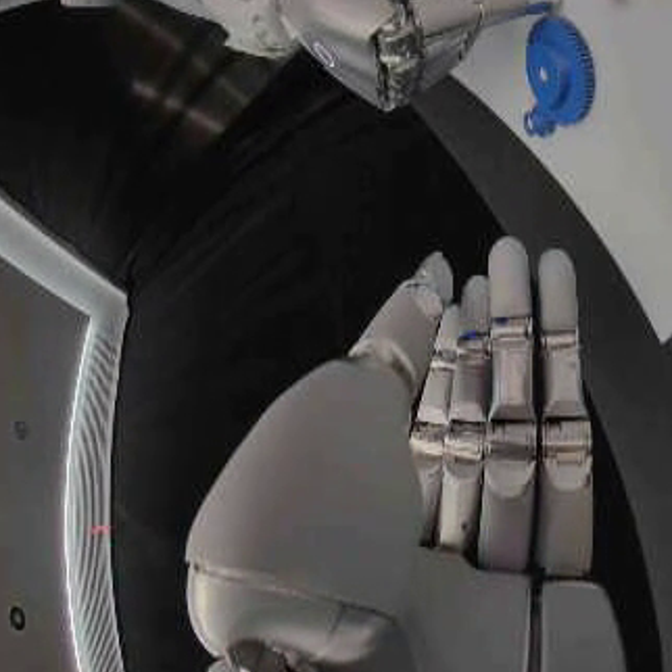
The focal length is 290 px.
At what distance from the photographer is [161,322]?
1325mm

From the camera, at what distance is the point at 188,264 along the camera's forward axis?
4.437 ft

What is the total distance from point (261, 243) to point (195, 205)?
552 mm

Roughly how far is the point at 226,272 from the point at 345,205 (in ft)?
1.791

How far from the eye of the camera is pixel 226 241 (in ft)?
4.027

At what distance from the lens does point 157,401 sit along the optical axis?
1.143 m

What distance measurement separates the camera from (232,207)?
1.295 meters

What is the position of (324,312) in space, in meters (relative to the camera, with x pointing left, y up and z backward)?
(0.034, 0.057, -0.823)

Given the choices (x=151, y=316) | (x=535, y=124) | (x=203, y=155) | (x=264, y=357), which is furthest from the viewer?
(x=151, y=316)

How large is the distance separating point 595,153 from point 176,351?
1373 millimetres

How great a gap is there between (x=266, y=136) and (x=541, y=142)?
3.959 feet

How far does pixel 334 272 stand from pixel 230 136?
2.430 feet

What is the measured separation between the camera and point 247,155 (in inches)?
46.86

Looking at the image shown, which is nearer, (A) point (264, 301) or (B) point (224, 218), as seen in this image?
(A) point (264, 301)

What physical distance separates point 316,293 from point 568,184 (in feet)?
2.393

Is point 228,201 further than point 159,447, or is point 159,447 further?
point 228,201

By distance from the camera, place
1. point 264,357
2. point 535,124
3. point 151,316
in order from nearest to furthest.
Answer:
point 535,124 < point 264,357 < point 151,316

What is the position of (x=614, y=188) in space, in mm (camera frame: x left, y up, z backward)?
(-183, 90, -123)

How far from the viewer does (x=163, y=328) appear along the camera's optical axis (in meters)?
1.295

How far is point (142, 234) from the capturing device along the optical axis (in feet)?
4.394

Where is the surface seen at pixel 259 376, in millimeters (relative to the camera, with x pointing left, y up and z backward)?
(239, -97, -866)

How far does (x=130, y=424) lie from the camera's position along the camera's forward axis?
1.234 metres

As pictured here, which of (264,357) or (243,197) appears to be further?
(243,197)
